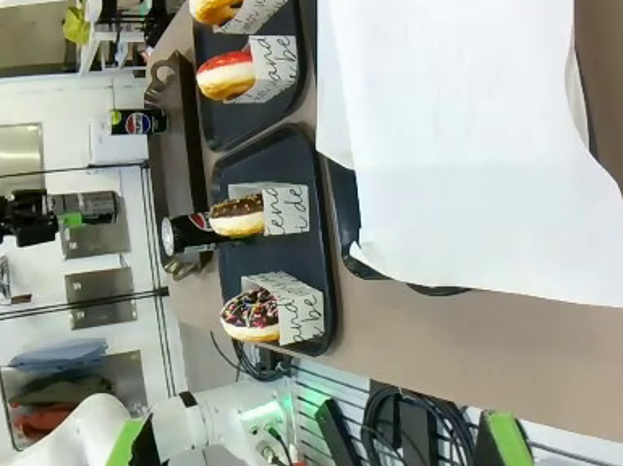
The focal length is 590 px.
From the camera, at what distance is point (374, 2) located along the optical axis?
1.416 feet

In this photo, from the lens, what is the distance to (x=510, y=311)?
404mm

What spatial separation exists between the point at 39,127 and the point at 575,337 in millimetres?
2754

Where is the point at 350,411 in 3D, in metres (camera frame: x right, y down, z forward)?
(0.057, 0.254, 0.815)

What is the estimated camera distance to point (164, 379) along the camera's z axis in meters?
3.057

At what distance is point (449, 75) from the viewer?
37.6cm

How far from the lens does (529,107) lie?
315mm

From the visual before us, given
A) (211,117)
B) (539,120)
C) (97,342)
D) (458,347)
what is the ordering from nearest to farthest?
(539,120)
(458,347)
(211,117)
(97,342)

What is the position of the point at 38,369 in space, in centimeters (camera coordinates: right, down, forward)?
(-142.7, 70.0, 279.8)

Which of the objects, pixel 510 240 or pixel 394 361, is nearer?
pixel 510 240

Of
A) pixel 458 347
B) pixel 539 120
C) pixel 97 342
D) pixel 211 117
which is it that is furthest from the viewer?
pixel 97 342

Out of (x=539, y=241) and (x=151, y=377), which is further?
(x=151, y=377)

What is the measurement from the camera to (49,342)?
109.91 inches

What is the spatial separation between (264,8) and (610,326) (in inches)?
18.37

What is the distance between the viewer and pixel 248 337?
2.041 feet

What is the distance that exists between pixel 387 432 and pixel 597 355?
446mm

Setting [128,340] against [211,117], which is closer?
[211,117]

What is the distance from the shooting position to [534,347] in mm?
384

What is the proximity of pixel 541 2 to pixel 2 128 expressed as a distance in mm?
2772

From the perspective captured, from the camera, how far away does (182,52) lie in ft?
2.848

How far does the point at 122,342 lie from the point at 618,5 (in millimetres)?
3003

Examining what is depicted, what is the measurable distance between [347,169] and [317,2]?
6.71 inches

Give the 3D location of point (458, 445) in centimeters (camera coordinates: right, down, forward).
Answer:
(17.4, 24.6, 64.4)
